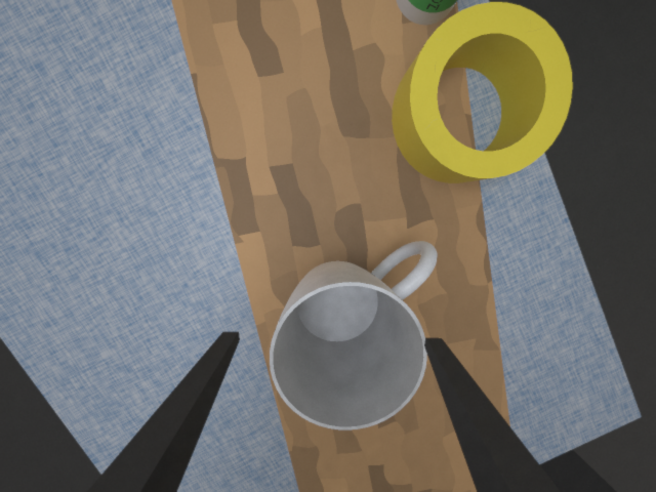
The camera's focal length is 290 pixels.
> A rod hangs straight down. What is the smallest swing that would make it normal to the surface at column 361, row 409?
89 degrees.
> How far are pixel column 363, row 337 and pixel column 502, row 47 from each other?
24.9 cm.
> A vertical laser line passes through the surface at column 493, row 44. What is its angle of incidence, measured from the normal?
90 degrees.
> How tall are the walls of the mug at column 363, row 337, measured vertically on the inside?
9.5 cm.
